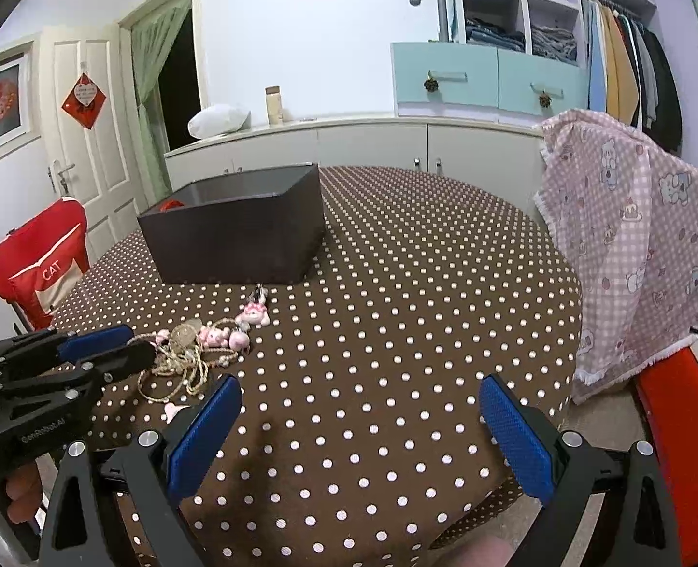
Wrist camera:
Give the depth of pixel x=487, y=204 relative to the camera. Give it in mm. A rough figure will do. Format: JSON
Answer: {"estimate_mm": 315}
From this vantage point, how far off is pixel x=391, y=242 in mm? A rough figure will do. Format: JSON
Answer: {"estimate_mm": 251}
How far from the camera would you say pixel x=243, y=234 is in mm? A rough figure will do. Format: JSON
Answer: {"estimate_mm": 194}
